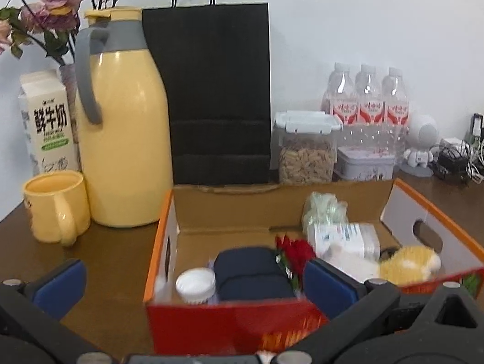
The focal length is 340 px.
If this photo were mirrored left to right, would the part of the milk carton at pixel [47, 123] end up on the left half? No
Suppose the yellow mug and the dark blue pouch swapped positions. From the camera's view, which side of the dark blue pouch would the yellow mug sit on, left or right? Right
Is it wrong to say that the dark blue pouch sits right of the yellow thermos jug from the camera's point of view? No
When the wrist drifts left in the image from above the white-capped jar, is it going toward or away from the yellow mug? Toward
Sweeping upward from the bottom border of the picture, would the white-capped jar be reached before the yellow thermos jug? Yes
